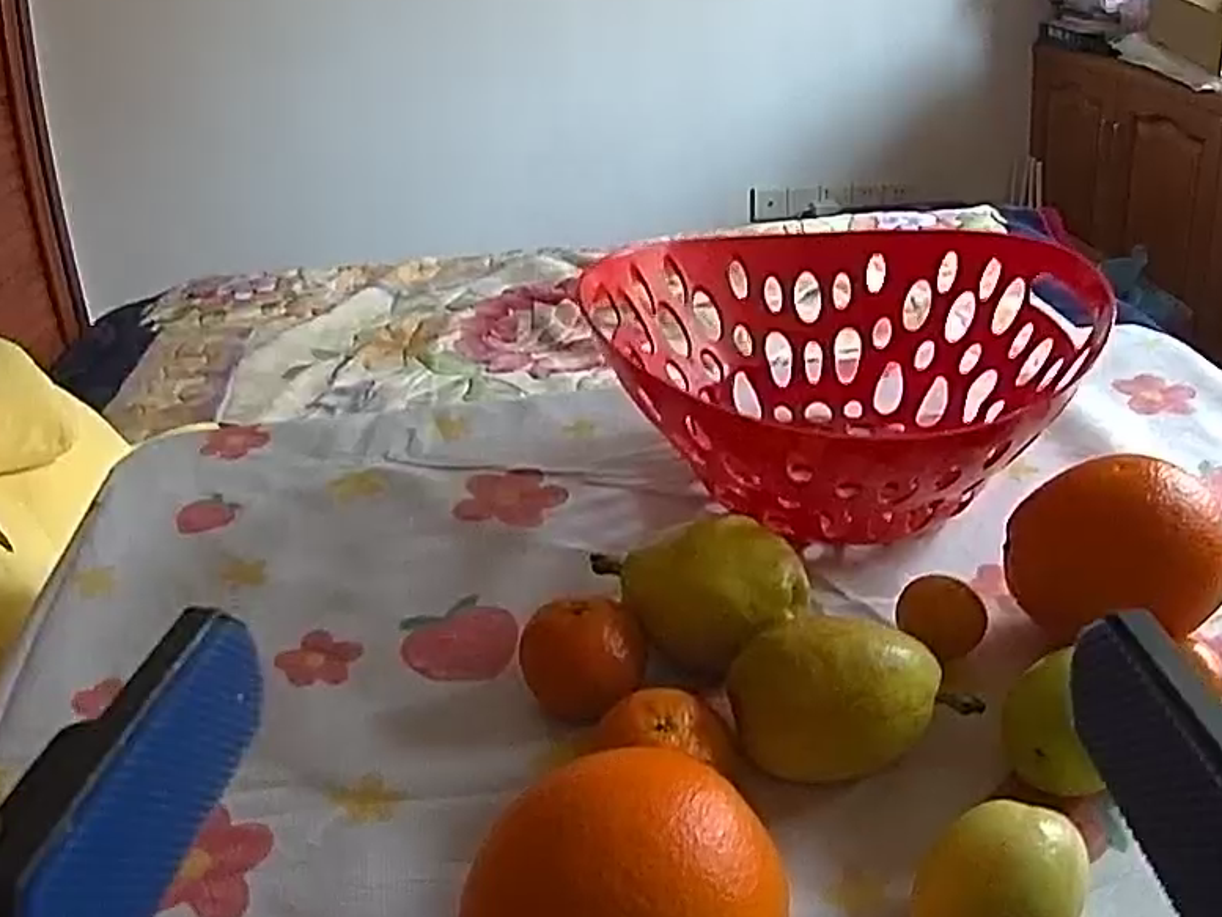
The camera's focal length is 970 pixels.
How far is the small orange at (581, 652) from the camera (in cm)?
34.6
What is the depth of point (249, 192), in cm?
213.5
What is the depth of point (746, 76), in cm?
222.6
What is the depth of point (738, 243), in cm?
53.6
